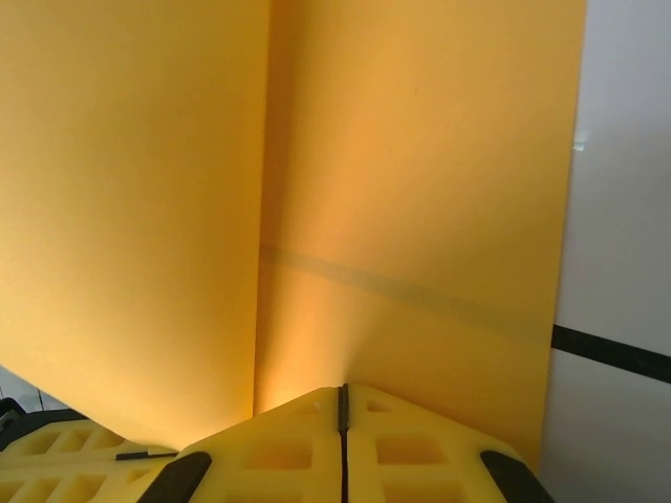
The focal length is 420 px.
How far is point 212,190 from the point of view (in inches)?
3.72

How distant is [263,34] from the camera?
0.283 feet

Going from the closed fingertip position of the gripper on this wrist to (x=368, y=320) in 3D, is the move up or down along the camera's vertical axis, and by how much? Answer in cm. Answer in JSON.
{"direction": "up", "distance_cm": 2.1}

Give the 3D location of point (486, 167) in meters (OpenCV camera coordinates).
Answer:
(0.025, -0.014, 0.067)

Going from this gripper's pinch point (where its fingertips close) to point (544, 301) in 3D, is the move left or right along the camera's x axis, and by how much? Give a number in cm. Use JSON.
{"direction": "right", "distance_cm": 3.1}

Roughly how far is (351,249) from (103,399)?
0.082 m

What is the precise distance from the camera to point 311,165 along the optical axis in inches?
3.42

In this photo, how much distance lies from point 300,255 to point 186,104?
0.133ft

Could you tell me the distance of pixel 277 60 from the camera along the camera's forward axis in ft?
0.279

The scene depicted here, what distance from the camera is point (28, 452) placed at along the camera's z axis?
133mm

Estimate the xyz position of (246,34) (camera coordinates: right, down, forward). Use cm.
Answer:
(-1.8, -4.6, 8.5)

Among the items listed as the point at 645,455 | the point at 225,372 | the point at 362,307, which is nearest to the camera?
the point at 645,455

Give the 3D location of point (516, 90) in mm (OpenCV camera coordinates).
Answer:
(27, -25, 61)

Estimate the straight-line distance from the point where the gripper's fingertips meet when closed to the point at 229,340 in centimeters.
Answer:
3.5

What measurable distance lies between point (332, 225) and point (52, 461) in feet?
0.385

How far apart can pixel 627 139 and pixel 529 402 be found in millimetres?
43

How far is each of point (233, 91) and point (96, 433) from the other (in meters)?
0.121

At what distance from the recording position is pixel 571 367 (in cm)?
6.4

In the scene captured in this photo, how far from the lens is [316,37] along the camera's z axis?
7.9 cm

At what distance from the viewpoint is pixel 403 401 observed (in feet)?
0.261

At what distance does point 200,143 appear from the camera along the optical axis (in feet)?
0.298

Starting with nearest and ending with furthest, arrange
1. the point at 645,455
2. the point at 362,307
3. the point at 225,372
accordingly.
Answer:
1. the point at 645,455
2. the point at 362,307
3. the point at 225,372

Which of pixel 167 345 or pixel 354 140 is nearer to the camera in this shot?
pixel 354 140

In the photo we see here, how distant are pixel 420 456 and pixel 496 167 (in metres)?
0.050

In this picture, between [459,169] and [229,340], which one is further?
[229,340]

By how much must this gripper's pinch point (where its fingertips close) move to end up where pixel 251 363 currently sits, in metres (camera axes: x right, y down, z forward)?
(-0.025, -0.005, 0.020)
